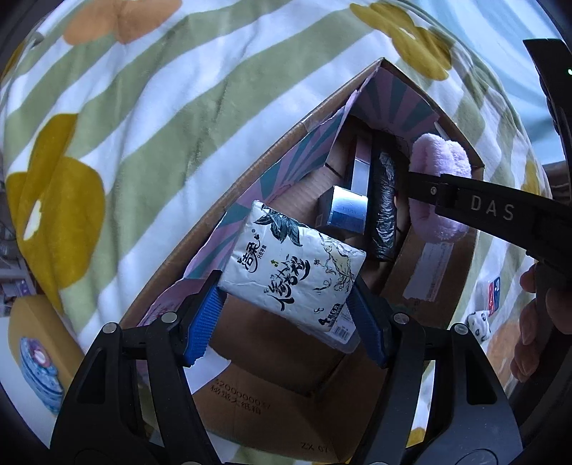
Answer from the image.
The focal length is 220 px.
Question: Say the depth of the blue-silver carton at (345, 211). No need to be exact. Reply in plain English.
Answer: I'd estimate 8 in.

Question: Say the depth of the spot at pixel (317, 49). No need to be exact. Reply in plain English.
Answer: I'd estimate 10 in.

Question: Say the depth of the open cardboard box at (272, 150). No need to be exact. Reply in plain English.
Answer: I'd estimate 4 in.

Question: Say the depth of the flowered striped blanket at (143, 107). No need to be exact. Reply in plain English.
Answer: I'd estimate 8 in.

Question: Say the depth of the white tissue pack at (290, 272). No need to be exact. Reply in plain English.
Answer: I'd estimate 4 in.

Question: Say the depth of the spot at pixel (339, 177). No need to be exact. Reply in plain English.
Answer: I'd estimate 9 in.

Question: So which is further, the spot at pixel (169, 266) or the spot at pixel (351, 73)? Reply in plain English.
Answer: It's the spot at pixel (351, 73).

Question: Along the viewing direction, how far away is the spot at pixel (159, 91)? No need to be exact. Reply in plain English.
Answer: Roughly 8 in.

